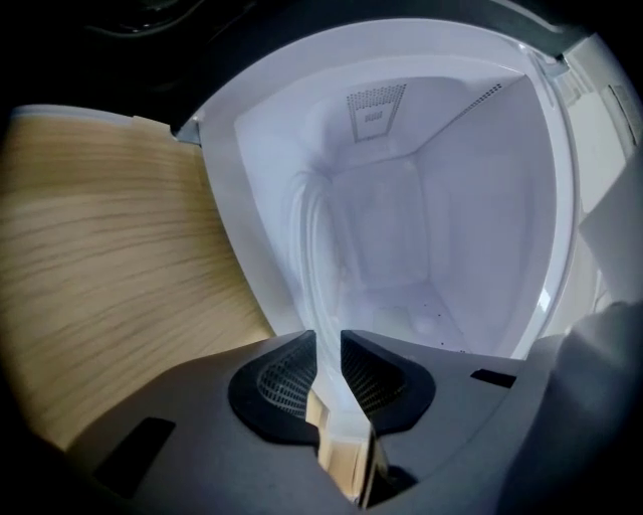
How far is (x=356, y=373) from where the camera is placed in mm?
81

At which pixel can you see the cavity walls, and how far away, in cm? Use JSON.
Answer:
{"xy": [452, 221], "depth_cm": 19.9}

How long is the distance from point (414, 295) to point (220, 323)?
32.8 centimetres

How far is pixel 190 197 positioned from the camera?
7.2cm

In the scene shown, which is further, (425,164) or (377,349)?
(425,164)

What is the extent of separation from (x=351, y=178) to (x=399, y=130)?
0.429 ft

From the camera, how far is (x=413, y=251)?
0.960ft

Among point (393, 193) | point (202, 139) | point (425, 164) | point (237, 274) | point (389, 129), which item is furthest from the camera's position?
point (393, 193)

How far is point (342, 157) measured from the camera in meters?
0.224

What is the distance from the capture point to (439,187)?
0.660ft

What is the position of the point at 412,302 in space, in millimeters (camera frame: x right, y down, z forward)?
(176, 95, 273)

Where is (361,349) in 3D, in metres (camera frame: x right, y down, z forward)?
(0.021, 0.054, 0.077)

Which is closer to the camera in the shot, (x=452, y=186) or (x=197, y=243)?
(x=197, y=243)

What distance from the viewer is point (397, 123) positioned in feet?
0.468

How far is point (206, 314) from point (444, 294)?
34.9 cm

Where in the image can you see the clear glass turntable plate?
(314, 251)

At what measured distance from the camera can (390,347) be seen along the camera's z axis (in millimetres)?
67

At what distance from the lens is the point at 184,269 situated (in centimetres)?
6.5
